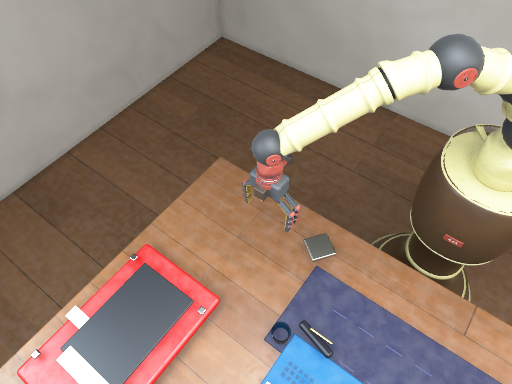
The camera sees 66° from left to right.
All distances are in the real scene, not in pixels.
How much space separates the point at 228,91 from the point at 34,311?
192.8cm

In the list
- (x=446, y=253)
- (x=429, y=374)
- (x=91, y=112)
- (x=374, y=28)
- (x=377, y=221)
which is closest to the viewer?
(x=429, y=374)

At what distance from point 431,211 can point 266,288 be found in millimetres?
598

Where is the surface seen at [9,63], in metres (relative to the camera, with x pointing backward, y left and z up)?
(-2.080, 1.304, 0.680)

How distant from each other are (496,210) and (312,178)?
4.620ft

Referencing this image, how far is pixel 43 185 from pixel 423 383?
2.37 metres

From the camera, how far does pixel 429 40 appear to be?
2.33 metres

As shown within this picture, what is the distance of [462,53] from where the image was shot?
0.75 metres

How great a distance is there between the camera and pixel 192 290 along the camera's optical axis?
4.091 ft

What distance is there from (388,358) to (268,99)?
2.17m

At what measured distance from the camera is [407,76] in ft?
2.53

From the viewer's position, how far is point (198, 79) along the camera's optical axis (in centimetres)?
308.6

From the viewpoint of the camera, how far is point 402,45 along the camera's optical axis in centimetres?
245.5

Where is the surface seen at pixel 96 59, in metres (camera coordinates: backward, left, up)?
(-2.503, 1.015, 0.843)

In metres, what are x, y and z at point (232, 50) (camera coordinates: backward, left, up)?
(-3.298, 0.197, 1.187)

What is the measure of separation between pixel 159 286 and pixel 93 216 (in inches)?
51.57

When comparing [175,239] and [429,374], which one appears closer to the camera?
[429,374]

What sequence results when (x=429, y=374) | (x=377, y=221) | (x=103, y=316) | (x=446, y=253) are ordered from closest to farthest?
(x=429, y=374)
(x=103, y=316)
(x=446, y=253)
(x=377, y=221)

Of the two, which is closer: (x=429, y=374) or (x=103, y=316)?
(x=429, y=374)

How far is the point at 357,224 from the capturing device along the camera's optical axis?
2293 mm

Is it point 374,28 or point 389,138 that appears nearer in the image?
point 374,28

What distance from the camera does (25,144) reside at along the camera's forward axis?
2387 mm

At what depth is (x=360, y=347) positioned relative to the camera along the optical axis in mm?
1155
